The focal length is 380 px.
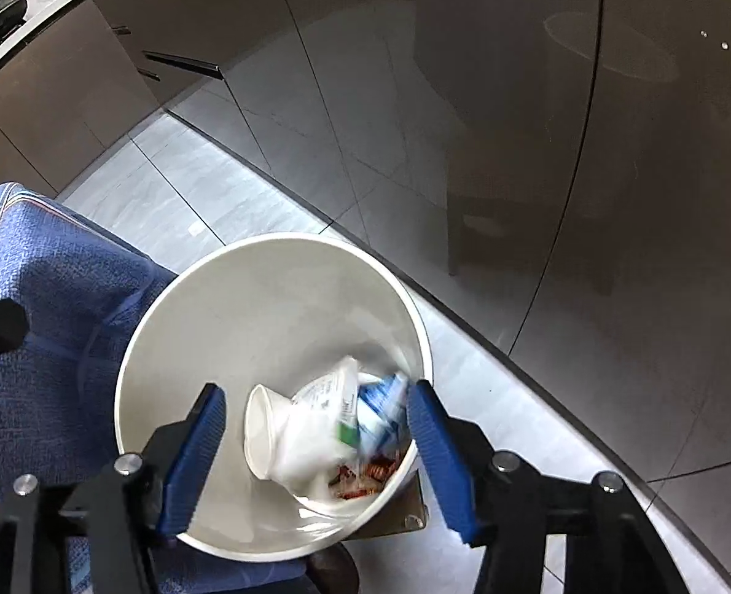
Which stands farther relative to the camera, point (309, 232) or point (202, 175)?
point (202, 175)

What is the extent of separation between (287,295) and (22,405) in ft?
0.657

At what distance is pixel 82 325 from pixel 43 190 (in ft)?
5.418

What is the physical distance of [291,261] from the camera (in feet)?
0.827

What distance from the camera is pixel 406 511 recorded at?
348mm

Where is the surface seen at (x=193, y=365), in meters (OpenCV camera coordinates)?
(-0.133, 0.054, 0.270)

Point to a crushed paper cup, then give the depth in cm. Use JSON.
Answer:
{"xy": [263, 431], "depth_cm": 28.5}

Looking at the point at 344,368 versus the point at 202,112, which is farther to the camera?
the point at 202,112

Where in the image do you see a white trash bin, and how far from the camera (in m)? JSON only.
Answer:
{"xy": [269, 241], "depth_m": 0.237}

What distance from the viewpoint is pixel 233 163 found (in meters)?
1.086

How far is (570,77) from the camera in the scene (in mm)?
189

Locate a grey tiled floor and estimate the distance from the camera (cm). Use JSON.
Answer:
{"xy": [207, 179], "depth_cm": 107.4}

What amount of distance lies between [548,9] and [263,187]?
930 mm

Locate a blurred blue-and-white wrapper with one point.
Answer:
[383, 406]

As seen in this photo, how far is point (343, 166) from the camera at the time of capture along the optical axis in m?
0.566

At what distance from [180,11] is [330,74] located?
0.425 m

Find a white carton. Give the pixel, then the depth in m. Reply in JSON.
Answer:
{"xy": [318, 406], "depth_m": 0.277}

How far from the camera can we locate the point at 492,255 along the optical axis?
16.89 inches

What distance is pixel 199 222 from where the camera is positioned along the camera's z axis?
38.75 inches

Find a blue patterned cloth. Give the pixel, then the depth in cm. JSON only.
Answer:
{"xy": [34, 311], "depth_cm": 15.8}

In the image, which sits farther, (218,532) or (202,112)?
(202,112)

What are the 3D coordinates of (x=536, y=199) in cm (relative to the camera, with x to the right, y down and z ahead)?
(15.3, -8.4, 30.4)

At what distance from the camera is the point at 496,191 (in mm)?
342
